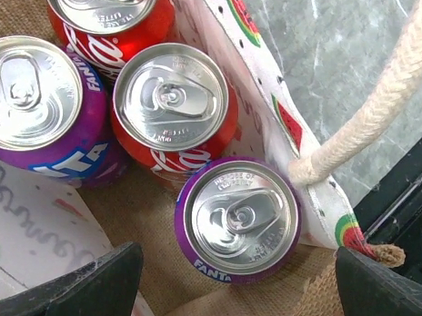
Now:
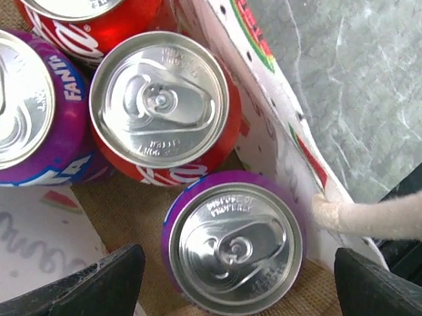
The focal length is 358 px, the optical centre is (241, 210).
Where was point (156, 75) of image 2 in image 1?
[168, 77]
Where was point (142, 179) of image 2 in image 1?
[154, 165]
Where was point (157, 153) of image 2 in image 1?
[169, 139]
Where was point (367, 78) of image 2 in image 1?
[343, 92]
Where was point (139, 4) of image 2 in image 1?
[152, 22]
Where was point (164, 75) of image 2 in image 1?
[174, 77]
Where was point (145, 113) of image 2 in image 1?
[160, 106]
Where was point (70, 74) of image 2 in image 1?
[95, 79]
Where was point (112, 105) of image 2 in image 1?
[131, 101]
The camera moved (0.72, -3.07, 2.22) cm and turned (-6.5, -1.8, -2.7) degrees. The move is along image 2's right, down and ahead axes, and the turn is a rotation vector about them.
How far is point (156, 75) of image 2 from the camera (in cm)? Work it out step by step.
Match in image 1: (168, 77)
Lens distortion: small
Corrected for the turn = (168, 77) rotated by (6.5, 1.8, 2.7) degrees = (184, 26)
Parallax in y = 26 - 75 = -49 px
Pixels from centre = 26 - 210 = -184 px
Depth = (focal length × move down - pixels from centre × move ahead) / parallax = (358 × (-3.07) - (-184) × 2.22) / (-49) = (-1099.06 - (-408.48)) / (-49) = -690.58 / (-49) = 14.1 cm
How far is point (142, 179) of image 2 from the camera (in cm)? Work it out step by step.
Match in image 1: (154, 165)
Lens distortion: small
Corrected for the turn = (154, 165) rotated by (6.5, 1.8, 2.7) degrees = (167, 120)
Parallax in y = 120 - 179 = -59 px
Pixels from centre = 120 - 210 = -90 px
Depth = (focal length × move down - pixels from centre × move ahead) / parallax = (358 × (-3.07) - (-90) × 2.22) / (-59) = (-1099.06 - (-199.8)) / (-59) = -899.26 / (-59) = 15.2 cm
